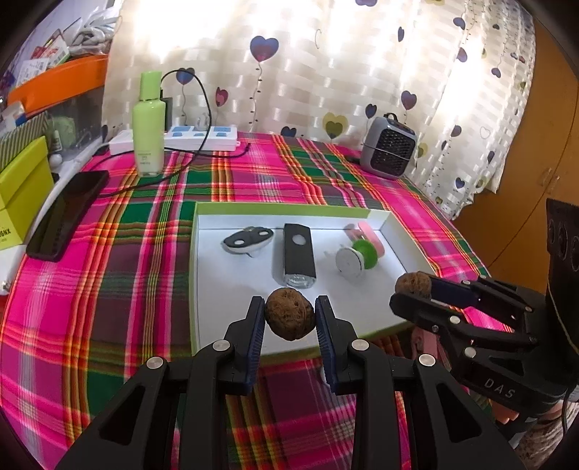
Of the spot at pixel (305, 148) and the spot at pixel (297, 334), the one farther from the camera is the spot at pixel (305, 148).
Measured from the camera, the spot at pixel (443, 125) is 537 millimeters away.
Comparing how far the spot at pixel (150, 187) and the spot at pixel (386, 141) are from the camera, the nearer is the spot at pixel (150, 187).
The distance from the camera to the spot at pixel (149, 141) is 230 millimeters.
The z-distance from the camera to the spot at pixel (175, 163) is 305 millimeters.
